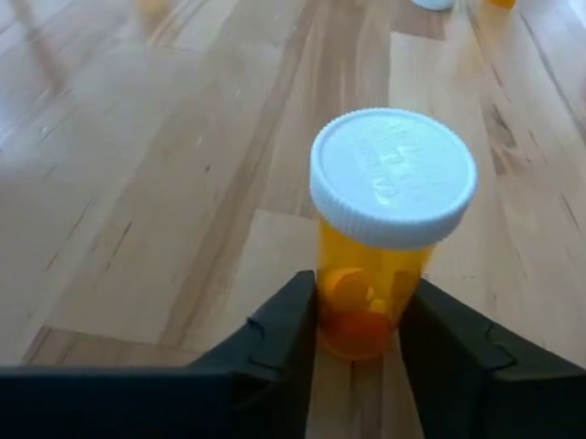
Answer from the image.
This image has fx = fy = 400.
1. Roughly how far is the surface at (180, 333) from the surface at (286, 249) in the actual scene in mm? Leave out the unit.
39
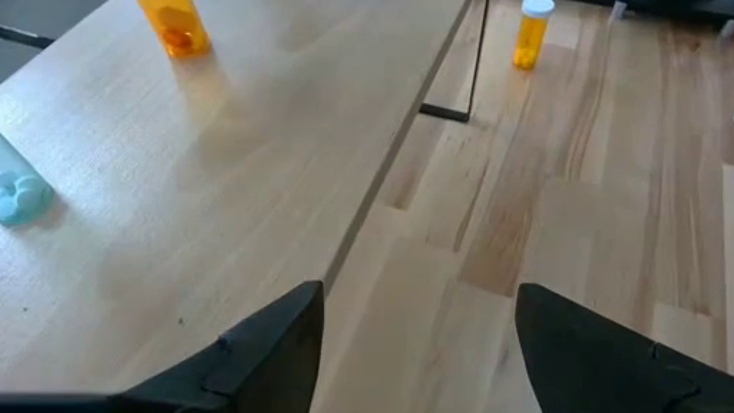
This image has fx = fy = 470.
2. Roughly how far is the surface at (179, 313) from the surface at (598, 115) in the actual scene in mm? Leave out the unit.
378
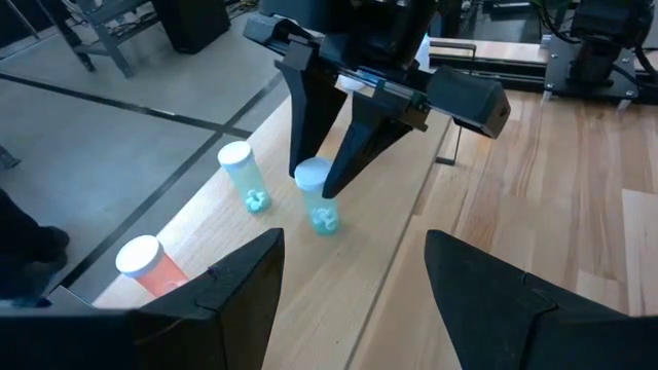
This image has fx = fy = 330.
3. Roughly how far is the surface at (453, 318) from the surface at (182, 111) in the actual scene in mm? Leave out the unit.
2575
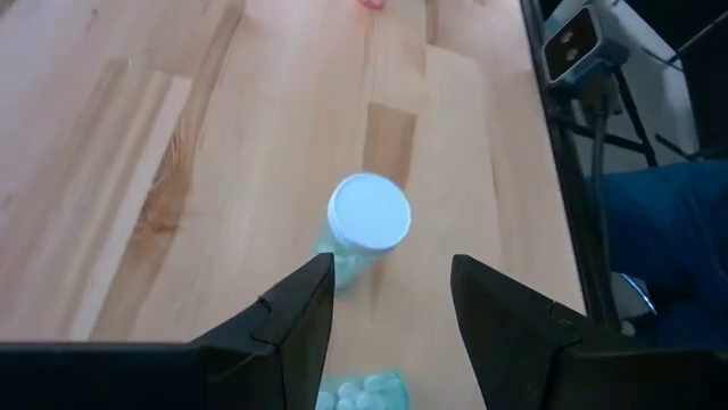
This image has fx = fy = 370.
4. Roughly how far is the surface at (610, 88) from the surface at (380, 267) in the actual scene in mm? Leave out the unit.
196
